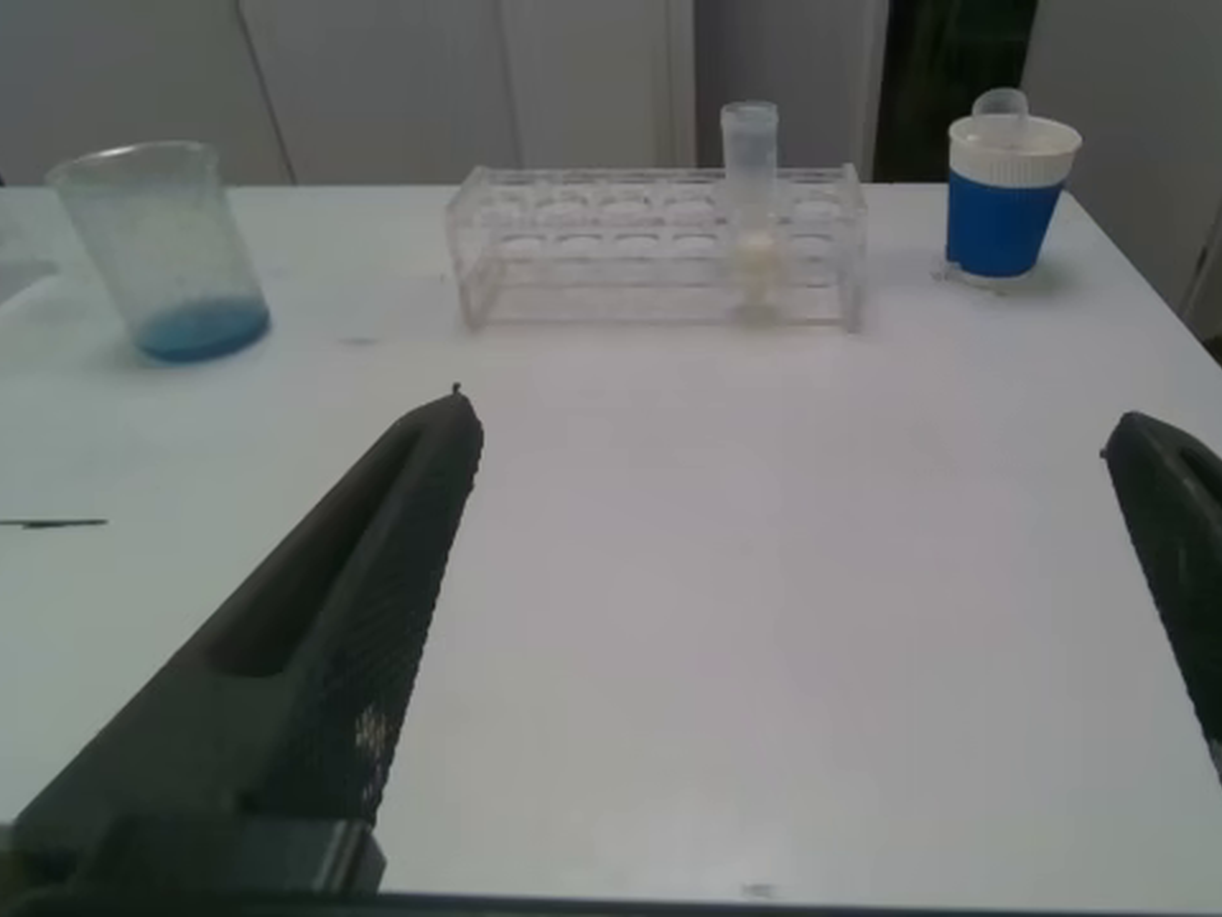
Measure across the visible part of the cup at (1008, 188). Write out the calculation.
Physical size ≈ 6.8 cm
Edges: (950, 166), (1054, 206)
Size in the image = √((1054 − 950)² + (206 − 166)²) = 111 px
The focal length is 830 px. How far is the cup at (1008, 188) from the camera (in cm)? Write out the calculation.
Distance from the camera = focal length × physical size / size in the image = 830 × 6.8 / 111 = 50.8 cm
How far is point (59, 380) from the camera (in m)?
0.462
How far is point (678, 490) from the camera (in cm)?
38.3
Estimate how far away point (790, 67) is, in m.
1.213
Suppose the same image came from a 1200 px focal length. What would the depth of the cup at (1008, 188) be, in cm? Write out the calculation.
Distance from the camera = focal length × physical size / size in the image = 1200 × 6.8 / 111 = 73.5 cm
